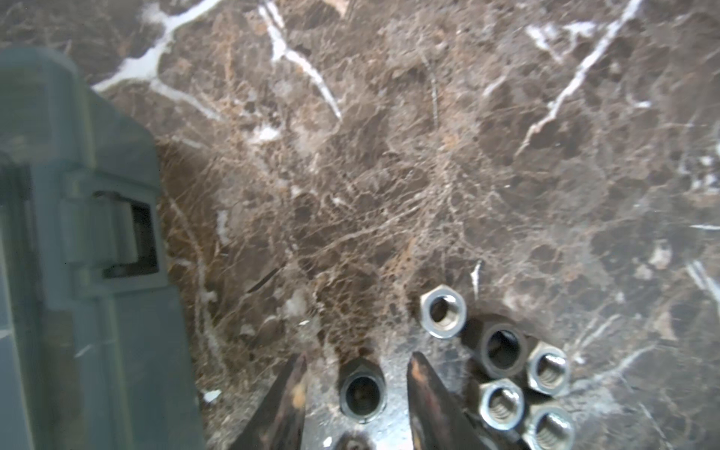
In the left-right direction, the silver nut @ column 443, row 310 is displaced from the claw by 1.7 inches to the right.
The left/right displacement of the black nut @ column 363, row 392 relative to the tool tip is 0.1 inches to the right.
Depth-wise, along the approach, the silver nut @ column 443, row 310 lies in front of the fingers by 1.2 inches.
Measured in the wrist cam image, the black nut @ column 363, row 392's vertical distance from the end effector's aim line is 1.1 inches down.
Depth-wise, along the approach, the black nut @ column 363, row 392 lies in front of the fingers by 0.3 inches.
